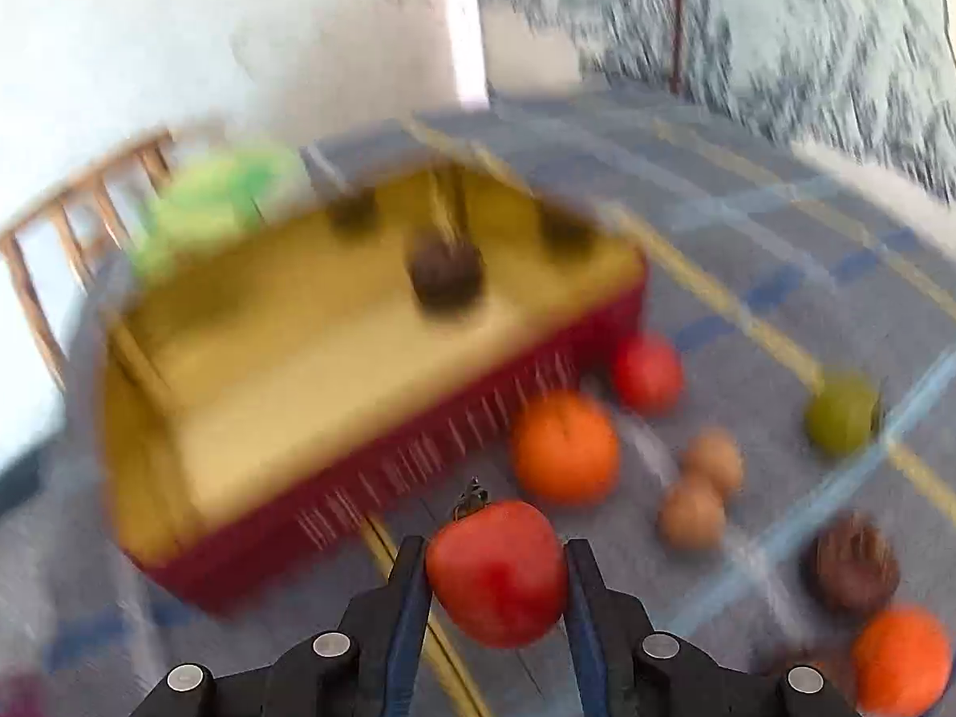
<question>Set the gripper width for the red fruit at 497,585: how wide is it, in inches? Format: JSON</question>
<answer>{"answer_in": 1.1}</answer>
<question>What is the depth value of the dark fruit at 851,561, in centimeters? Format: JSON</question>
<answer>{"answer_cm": 13.2}</answer>
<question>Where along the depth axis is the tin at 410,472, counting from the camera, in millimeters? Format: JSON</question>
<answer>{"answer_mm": 176}</answer>
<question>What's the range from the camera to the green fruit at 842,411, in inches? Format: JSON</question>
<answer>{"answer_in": 6.5}</answer>
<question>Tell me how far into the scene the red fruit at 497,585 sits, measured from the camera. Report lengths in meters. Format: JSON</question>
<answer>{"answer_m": 0.096}</answer>
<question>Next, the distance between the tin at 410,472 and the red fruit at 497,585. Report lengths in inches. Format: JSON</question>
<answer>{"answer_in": 3.4}</answer>
